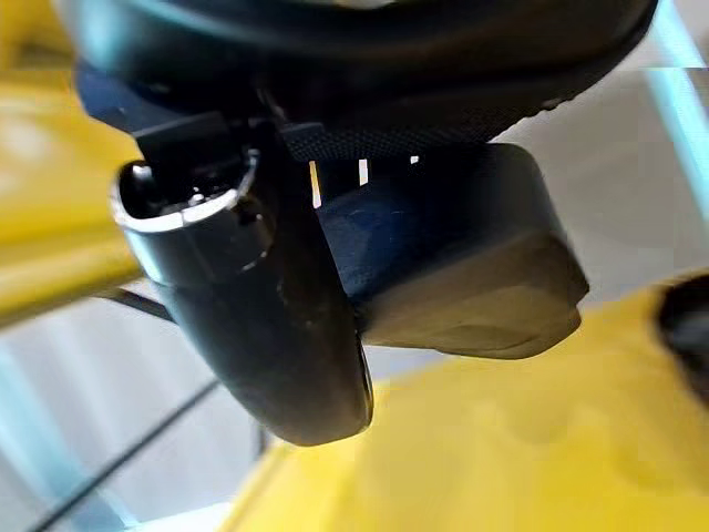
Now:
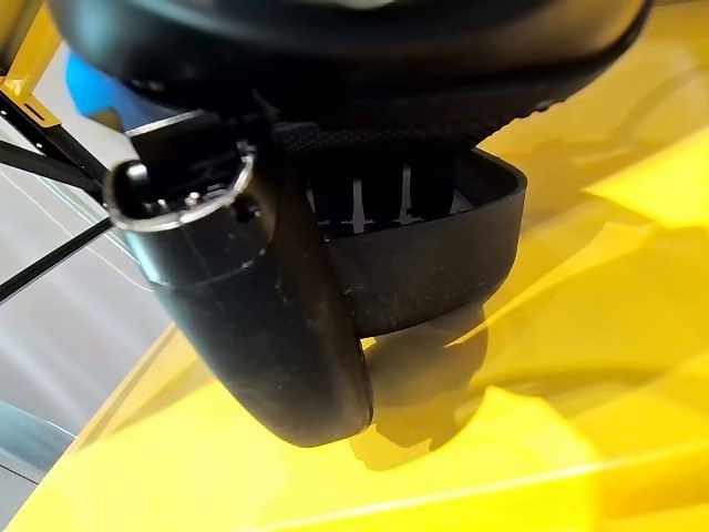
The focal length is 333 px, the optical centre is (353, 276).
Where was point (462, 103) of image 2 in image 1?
on the gripper
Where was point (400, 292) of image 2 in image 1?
moved
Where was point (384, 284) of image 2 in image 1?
moved
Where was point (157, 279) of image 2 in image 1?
on the gripper
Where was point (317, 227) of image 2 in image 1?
on the gripper
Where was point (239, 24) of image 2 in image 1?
on the gripper
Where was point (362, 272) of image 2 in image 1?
moved
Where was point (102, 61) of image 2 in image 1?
on the gripper
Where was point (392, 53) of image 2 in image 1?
on the gripper
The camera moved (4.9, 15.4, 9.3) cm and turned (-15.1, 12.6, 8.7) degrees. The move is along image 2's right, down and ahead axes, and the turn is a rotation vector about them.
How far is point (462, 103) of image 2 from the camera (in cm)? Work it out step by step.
In image 1: it moves with the camera, so can't triangulate
Depth ≈ 5.5 cm
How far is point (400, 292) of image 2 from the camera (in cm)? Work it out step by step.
In image 1: it moved, so can't triangulate
Depth ≈ 8.3 cm
